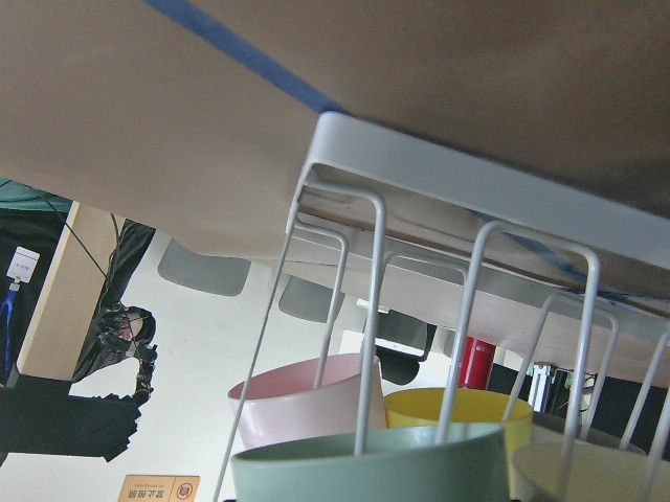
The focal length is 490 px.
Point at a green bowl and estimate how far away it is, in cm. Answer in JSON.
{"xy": [403, 468], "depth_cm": 12.6}
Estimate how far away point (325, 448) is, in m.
0.182
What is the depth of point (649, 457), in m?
0.162
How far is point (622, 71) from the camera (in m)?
0.085
